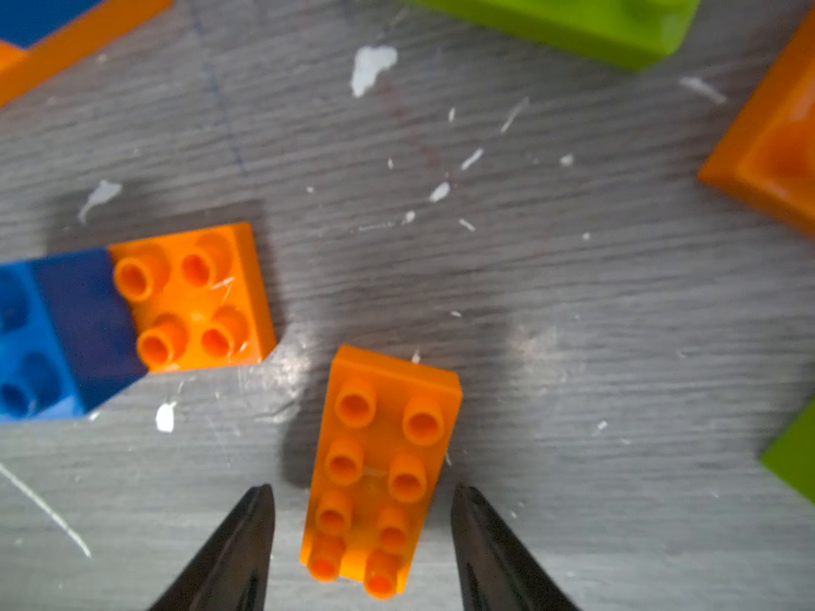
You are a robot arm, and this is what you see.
Query: depth from camera for the long orange brick
(Unit: centimeters) Just the number.
Result: 8.4
Query: Point the gripper at the long orange brick: going by the camera picture, up or down?
Result: up
